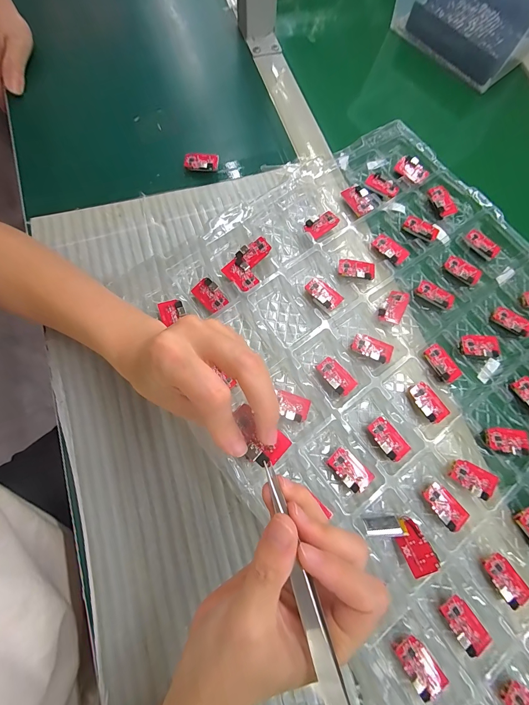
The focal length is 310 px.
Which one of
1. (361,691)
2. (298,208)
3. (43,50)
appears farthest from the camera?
(43,50)

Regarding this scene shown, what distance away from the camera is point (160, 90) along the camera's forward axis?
44.1 cm

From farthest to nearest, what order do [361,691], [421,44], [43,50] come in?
[421,44] → [43,50] → [361,691]

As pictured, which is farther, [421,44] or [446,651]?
[421,44]

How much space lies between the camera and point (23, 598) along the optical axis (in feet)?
0.686

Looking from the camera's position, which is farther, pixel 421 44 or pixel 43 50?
pixel 421 44

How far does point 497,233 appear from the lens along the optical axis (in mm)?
332

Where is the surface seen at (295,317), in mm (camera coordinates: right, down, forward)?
(30, -33, 297)

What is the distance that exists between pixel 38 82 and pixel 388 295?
1.601 feet

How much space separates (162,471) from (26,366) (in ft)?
3.373

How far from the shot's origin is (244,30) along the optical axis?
0.399m

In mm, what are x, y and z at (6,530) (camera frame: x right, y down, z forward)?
(-176, 122, 211)

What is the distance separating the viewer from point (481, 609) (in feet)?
0.760

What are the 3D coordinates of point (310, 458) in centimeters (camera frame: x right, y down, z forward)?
(3.9, 8.9, 26.1)

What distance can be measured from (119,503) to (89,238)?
0.831 feet

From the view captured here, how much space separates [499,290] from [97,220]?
422 millimetres

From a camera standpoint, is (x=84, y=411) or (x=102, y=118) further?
(x=102, y=118)

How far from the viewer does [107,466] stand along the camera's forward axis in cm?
26.1

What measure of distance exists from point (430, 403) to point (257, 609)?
20.9 centimetres

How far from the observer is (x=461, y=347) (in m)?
0.297

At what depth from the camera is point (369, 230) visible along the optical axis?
13.08 inches

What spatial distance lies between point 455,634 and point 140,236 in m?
0.427

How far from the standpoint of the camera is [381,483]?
0.795 feet
